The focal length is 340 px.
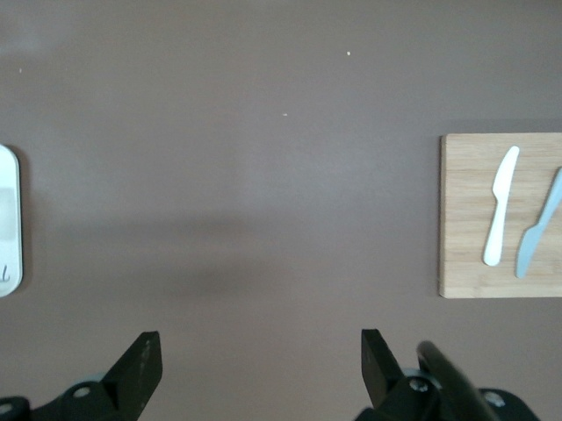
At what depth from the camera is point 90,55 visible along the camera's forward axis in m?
0.481

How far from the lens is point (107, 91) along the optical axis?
48.4 cm

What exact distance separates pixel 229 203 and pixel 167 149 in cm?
11.8

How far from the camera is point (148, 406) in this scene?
1.663ft

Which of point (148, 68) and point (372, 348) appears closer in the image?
point (372, 348)

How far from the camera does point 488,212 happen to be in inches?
19.02

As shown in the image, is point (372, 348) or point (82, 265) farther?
point (82, 265)

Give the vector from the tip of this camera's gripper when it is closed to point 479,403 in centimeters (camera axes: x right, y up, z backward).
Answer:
(6.5, 0.6, 7.0)

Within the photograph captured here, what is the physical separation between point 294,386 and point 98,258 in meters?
0.347

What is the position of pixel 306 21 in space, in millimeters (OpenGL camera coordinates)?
(34, 272, -481)

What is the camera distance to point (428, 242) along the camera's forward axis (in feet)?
1.633

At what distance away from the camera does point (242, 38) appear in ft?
1.579

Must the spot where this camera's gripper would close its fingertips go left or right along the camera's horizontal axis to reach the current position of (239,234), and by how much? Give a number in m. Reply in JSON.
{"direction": "left", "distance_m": 0.053}

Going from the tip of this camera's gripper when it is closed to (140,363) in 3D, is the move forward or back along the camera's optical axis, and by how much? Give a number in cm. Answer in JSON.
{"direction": "back", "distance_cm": 3.6}

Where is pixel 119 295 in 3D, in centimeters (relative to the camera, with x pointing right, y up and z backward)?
(-24.1, -12.3, -49.8)

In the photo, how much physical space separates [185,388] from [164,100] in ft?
1.398

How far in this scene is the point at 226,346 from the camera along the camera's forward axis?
0.503m

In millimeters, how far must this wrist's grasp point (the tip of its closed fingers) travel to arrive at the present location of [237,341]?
369

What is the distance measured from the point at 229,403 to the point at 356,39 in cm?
56.7

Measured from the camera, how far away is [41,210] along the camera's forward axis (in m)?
0.492

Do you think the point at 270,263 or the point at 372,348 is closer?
the point at 372,348

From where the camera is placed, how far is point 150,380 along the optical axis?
0.449ft

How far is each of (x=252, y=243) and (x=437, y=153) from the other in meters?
0.299

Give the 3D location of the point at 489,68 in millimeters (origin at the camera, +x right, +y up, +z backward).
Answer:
(298, 207, -486)

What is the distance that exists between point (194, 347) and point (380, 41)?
0.523 m
